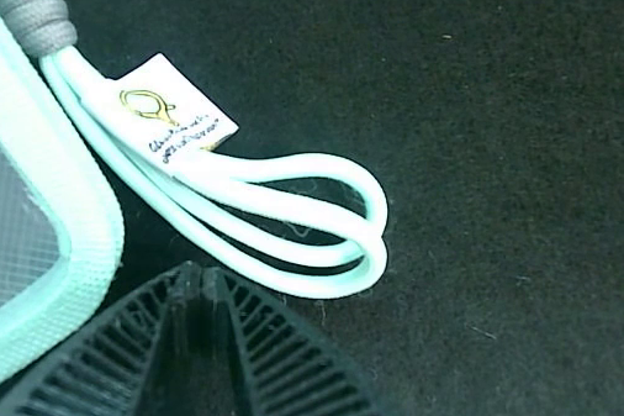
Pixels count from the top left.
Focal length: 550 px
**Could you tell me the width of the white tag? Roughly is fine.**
0.03 m

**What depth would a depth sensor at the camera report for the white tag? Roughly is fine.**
0.14 m

